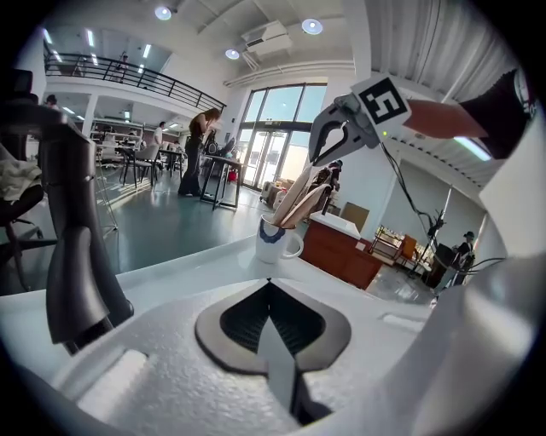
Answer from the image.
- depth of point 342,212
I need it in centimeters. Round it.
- 307 centimeters or so.
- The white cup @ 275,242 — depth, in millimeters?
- Looks like 250 millimeters.
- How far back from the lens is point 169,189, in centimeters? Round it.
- Point 169,189 sits about 206 centimeters away.
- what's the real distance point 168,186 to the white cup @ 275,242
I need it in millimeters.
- Just about 2949 millimeters.
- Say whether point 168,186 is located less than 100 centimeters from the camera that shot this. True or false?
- false
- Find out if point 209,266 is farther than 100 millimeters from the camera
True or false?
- true
